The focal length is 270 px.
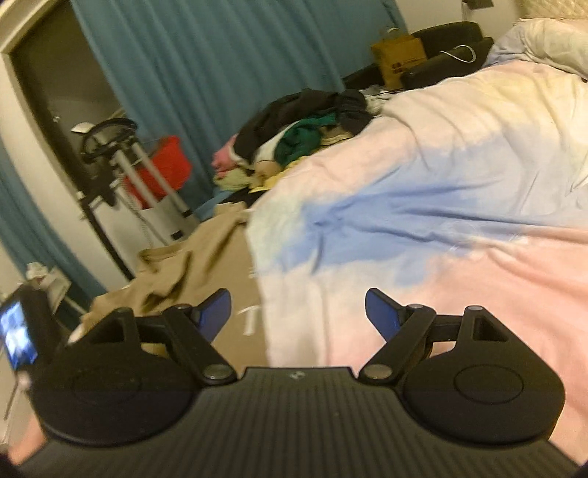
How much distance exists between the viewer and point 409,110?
1.481 feet

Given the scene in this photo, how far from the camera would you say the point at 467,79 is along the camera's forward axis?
0.454m

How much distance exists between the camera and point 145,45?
1.013 metres

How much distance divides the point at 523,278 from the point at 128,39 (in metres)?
1.665

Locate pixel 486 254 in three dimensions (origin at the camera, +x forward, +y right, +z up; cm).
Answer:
(20.0, 16.6, -2.2)

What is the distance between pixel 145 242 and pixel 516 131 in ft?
5.703

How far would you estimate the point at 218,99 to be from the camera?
1270 mm

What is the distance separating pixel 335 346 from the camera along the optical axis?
212mm

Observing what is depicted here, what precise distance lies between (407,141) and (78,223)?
5.919 feet

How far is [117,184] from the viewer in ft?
4.317

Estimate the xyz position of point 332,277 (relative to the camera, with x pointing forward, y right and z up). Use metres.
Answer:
(0.277, 0.035, -0.048)

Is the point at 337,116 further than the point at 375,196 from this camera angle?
Yes

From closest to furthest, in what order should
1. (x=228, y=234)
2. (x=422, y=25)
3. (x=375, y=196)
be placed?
1. (x=375, y=196)
2. (x=228, y=234)
3. (x=422, y=25)

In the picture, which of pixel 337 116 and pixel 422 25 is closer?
pixel 337 116

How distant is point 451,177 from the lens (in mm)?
298

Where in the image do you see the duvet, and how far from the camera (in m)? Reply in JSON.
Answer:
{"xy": [440, 191], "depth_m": 0.290}

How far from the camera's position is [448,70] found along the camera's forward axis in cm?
83.3

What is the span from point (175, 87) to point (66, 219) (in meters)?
1.070
